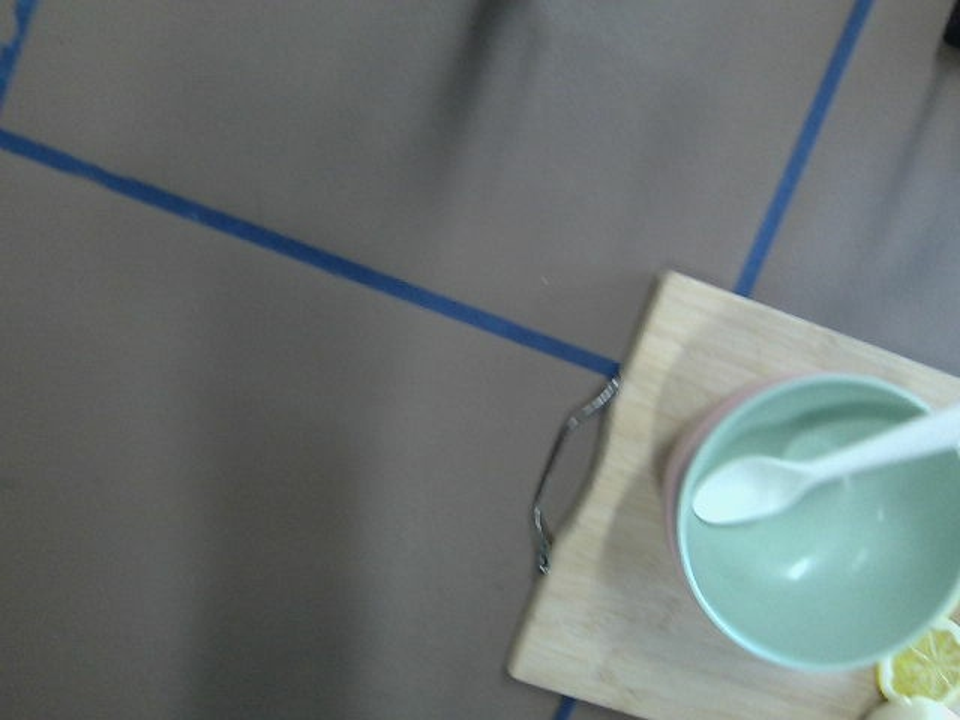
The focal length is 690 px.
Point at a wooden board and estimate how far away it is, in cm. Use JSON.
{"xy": [615, 636], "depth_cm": 39.4}
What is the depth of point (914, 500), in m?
0.36
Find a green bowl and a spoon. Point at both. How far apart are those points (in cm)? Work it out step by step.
Green bowl: pixel (831, 584), depth ≈ 36.6 cm
Spoon: pixel (755, 486), depth ≈ 36.5 cm
Offset in the image plane ≈ 6.6 cm
Depth offset = 36.6 - 36.5 = 0.1 cm
Straight-line distance = sqrt(offset in the image plane^2 + depth offset^2) = sqrt(6.6^2 + 0.1^2) = 6.6 cm
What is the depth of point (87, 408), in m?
0.37
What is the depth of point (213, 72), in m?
0.36
